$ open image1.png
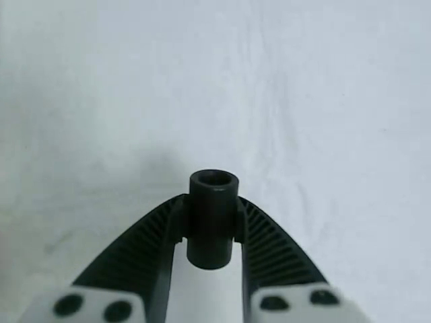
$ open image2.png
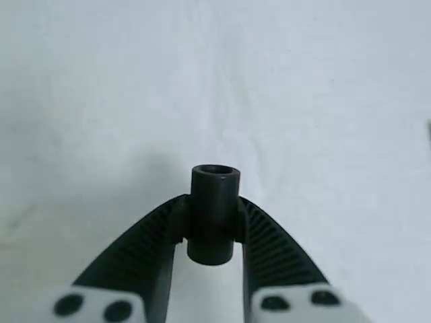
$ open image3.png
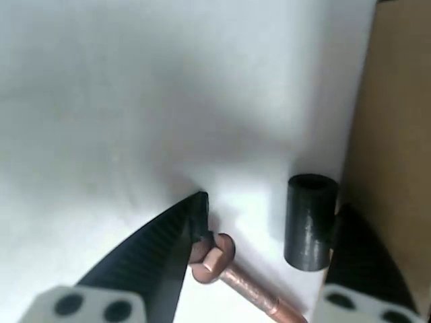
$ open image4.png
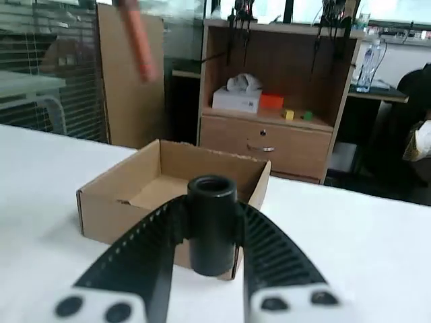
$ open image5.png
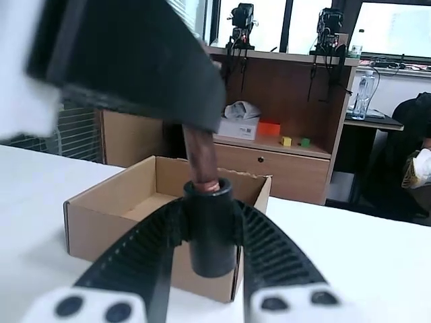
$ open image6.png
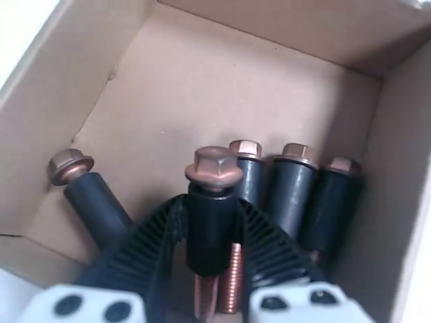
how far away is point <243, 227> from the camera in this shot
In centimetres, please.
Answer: About 11.3 cm.
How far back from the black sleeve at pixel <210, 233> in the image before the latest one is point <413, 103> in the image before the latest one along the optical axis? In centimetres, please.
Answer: Point <413, 103> in the image before the latest one sits 135.3 cm further back.
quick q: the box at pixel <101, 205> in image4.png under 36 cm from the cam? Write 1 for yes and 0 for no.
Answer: 1
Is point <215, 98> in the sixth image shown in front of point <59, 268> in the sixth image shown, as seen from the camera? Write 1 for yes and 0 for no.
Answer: 0
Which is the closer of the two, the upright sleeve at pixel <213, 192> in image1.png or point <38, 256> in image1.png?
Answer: The upright sleeve at pixel <213, 192> in image1.png is closer to the camera.
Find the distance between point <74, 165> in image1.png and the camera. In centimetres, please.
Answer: It's 16.2 cm away.
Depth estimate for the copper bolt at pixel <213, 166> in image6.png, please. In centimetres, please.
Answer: The camera is 11.4 cm from the copper bolt at pixel <213, 166> in image6.png.
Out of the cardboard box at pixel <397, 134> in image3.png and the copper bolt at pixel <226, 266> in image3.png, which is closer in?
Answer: The cardboard box.
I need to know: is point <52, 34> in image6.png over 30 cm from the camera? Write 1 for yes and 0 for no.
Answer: 0
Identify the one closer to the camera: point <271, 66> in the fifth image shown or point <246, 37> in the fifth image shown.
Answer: The nearer one is point <246, 37> in the fifth image shown.
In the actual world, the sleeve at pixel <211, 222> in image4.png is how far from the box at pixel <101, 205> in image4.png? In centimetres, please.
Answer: roughly 18.0 cm
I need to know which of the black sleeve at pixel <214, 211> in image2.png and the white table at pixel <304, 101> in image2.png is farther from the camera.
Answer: That would be the white table.
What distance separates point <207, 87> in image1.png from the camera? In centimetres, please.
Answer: I'd estimate 16.8 cm.
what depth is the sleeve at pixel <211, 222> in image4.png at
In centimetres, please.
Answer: About 12.2 cm from the camera.
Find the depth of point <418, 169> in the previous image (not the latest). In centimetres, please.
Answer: About 114.8 cm.
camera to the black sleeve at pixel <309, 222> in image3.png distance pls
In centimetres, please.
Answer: I'd say 12.8 cm.
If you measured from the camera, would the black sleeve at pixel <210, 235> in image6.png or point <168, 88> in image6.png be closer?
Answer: The black sleeve at pixel <210, 235> in image6.png is closer.
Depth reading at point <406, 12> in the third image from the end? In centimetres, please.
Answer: I'd say 163.2 cm.
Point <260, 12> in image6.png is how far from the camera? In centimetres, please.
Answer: Around 17.8 cm.
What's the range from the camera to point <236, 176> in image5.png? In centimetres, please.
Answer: Close to 38.2 cm.
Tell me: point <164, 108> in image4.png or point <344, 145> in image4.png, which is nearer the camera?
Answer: Point <164, 108> in image4.png.
